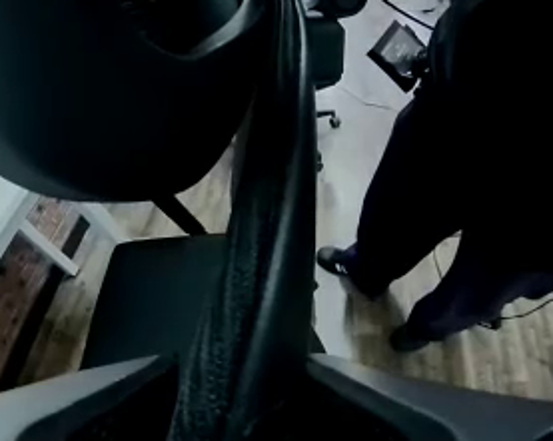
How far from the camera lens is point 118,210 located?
5.009ft

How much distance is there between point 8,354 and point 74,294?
41.7 centimetres

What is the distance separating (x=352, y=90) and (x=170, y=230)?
1464 mm

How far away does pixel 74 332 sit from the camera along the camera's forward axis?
44.38 inches

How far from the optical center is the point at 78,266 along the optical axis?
1.335 meters

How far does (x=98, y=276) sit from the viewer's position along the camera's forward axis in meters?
1.298

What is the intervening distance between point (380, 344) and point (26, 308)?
1.488 metres

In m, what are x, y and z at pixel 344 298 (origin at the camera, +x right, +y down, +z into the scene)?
(0.251, 0.284, 1.092)

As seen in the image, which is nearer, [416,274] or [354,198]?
[416,274]

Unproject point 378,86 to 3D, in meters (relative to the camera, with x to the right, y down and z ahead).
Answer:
(0.704, -0.893, 1.917)

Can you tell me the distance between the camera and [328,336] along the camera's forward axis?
1.013 m

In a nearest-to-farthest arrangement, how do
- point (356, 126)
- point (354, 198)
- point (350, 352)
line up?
point (350, 352) → point (354, 198) → point (356, 126)

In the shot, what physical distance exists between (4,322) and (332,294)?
1.386m

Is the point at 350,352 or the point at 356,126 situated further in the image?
the point at 356,126

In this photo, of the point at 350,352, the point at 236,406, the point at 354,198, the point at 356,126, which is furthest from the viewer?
the point at 356,126

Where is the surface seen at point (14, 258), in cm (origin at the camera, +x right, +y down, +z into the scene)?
(-114.4, 18.1, 103.3)

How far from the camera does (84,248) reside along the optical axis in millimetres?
1398

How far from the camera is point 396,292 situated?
1084mm

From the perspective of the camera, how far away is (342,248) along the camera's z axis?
1.218 metres

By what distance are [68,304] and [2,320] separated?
12.42 inches

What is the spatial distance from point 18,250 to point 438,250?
5.886ft

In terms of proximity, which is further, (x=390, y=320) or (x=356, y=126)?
(x=356, y=126)

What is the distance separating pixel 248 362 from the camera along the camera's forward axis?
0.255 ft
